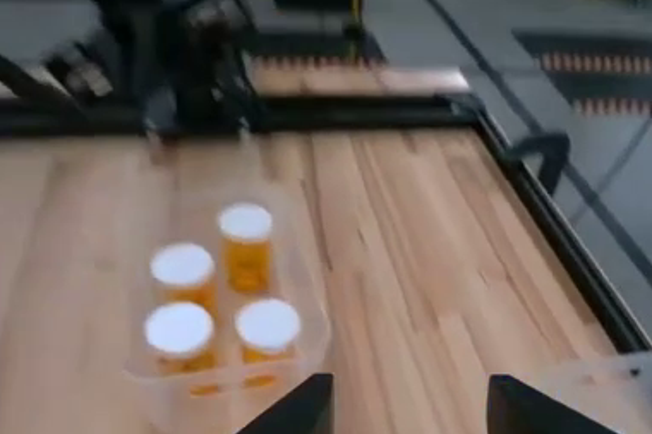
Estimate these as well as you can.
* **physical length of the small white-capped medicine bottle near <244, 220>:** 7.6 centimetres.
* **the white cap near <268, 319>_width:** 4.3 centimetres.
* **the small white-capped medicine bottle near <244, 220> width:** 3.7 centimetres.
